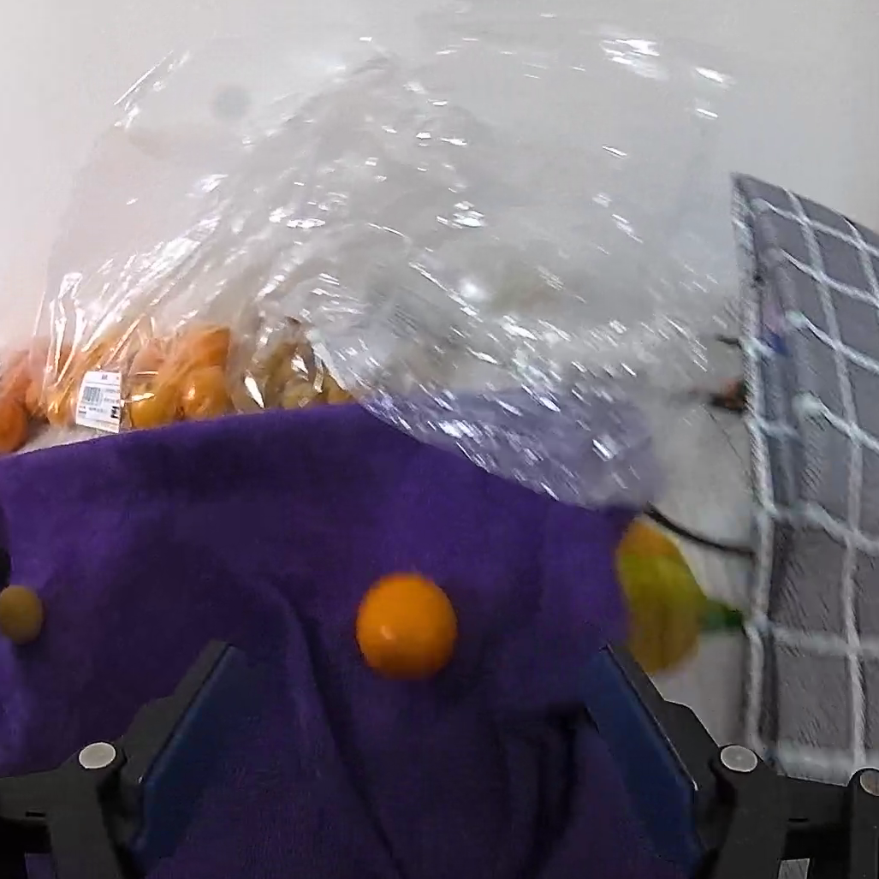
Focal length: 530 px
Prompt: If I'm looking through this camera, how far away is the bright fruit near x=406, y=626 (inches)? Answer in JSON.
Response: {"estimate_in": 6}

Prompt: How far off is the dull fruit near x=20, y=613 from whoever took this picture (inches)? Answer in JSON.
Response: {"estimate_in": 7}

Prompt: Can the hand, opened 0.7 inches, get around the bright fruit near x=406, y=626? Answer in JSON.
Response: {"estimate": false}

